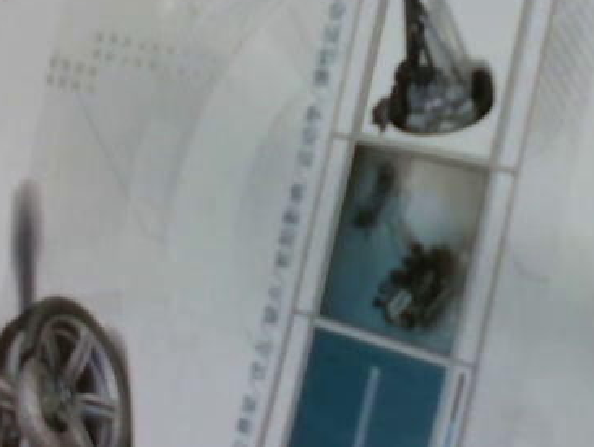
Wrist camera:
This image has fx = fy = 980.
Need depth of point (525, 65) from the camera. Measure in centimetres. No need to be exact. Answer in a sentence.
The photo places point (525, 65) at a depth of 13 cm.
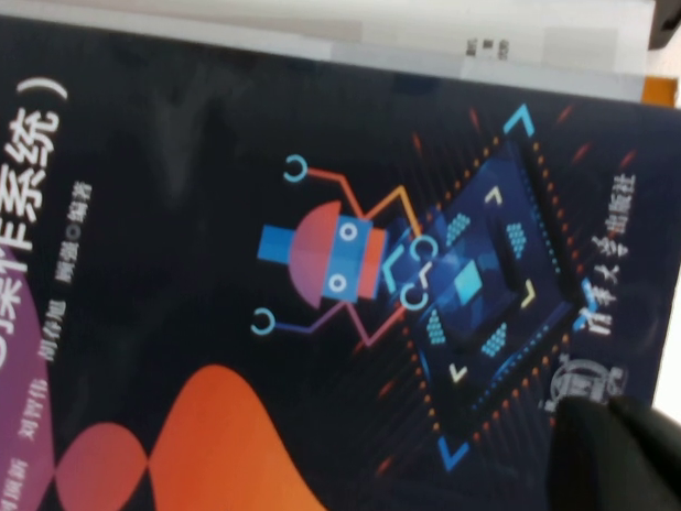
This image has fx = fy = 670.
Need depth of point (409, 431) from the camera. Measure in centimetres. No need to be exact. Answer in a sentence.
The photo places point (409, 431) at a depth of 15 cm.
